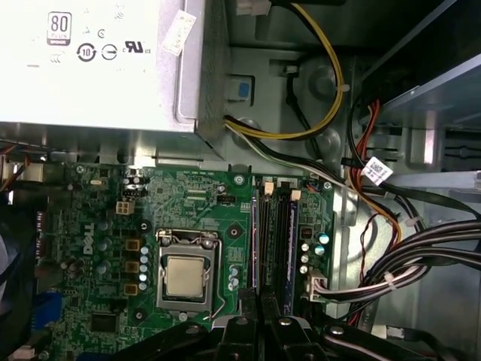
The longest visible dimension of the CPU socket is 2.7in.
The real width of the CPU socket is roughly 1.8in.
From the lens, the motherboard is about 9.6in away.
